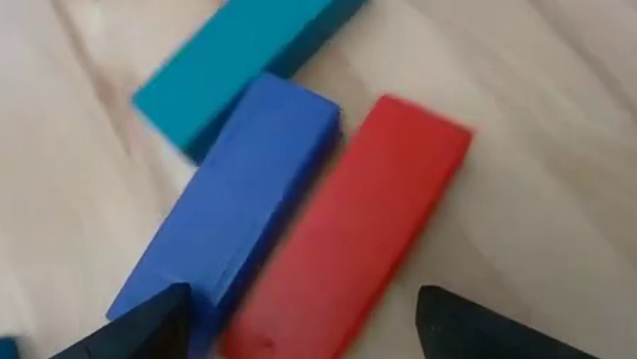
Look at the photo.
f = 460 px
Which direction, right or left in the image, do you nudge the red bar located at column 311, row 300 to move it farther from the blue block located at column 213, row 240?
Right.
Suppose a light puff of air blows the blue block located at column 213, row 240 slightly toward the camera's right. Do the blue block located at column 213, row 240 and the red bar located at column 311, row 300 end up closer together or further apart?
Closer together.
